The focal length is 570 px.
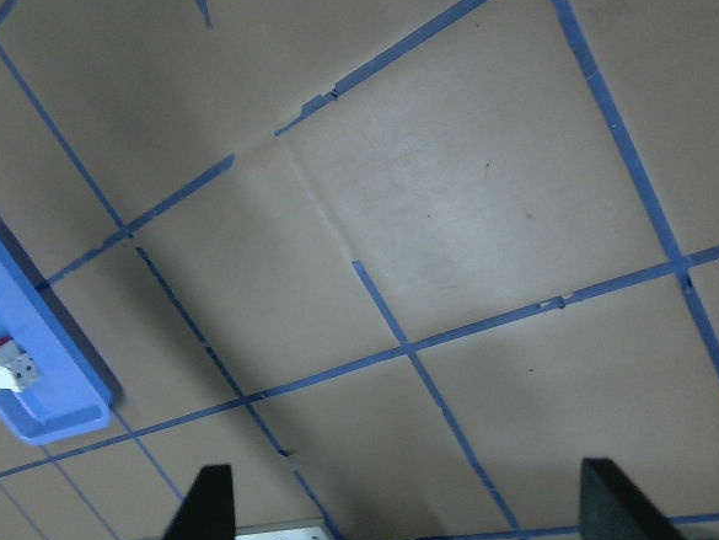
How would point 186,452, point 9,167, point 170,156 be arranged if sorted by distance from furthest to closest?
point 186,452 → point 9,167 → point 170,156

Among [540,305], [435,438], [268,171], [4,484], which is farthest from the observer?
[4,484]

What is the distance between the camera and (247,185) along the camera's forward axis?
0.54m

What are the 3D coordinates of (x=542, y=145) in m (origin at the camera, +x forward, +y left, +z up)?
(0.425, -0.136, 0.093)

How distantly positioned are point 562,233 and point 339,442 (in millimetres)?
358

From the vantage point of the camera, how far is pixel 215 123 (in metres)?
0.53

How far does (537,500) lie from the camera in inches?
23.01

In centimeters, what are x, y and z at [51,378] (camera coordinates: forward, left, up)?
(82.8, 44.6, -15.7)

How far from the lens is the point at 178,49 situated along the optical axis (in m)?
0.51

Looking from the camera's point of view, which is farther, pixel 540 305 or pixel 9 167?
pixel 9 167

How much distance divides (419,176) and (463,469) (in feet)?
1.05

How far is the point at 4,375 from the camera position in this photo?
0.81 m

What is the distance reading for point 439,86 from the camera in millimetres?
435

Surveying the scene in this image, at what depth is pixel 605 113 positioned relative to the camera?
15.75 inches

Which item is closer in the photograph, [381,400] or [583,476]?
[583,476]

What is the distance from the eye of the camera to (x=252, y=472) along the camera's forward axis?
2.452 feet

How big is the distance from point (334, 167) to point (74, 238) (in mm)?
361

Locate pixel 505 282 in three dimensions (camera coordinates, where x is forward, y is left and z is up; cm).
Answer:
(48.7, -12.5, -1.0)

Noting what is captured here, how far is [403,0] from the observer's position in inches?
16.40

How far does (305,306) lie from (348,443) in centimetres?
18.0

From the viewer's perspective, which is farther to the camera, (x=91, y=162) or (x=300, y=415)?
(x=300, y=415)

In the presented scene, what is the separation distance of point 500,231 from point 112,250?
0.44 metres

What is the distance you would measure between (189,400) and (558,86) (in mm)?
565
